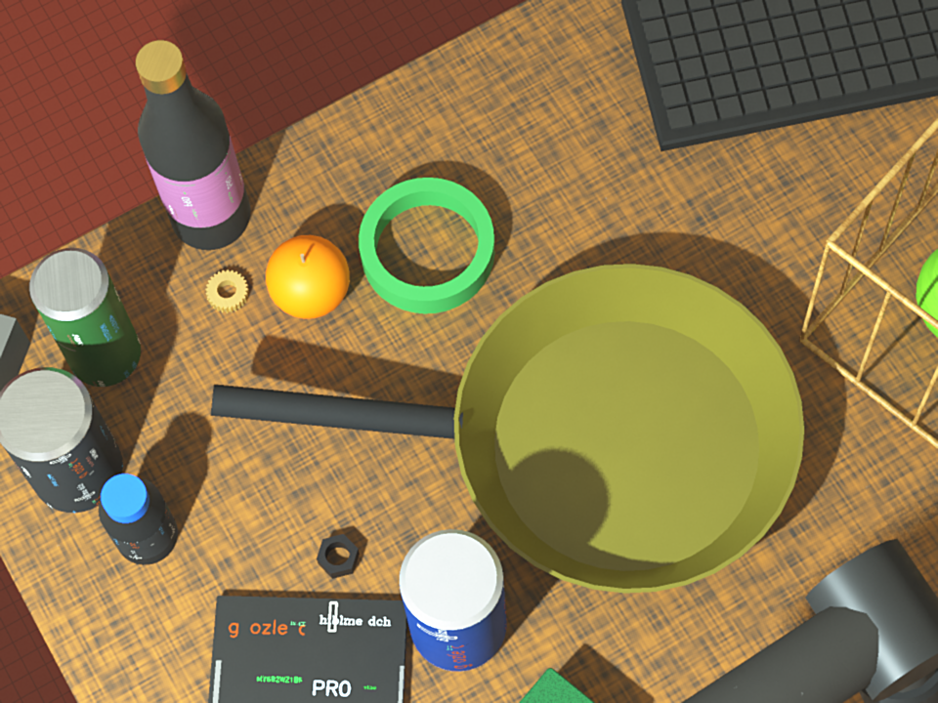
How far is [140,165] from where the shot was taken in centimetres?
260.1

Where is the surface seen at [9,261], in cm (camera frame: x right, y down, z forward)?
(-53.3, -10.5, 256.1)

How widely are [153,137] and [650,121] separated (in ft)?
1.269

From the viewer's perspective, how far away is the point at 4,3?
8.819ft

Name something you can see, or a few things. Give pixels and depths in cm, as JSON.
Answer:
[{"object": "can", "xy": [85, 316], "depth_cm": 146.9}, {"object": "nut", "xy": [334, 544], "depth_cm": 153.0}]

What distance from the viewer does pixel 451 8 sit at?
8.739 ft

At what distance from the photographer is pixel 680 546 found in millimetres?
1526

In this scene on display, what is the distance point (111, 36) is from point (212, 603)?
1.292m

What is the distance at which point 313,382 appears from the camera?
158.5 centimetres

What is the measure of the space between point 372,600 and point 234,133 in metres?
1.199

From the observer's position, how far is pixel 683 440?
1554 mm

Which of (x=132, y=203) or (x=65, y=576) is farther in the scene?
(x=132, y=203)

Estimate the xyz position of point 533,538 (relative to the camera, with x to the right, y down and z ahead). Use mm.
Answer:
(45, 129, 1525)

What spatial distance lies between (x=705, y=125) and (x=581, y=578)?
0.367 m

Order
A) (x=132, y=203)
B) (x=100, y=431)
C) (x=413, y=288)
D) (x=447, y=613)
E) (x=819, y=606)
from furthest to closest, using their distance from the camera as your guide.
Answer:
(x=132, y=203)
(x=413, y=288)
(x=100, y=431)
(x=447, y=613)
(x=819, y=606)

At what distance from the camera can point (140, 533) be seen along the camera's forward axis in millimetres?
1479

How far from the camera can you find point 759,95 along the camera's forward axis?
5.374ft

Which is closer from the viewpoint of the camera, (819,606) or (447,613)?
(819,606)
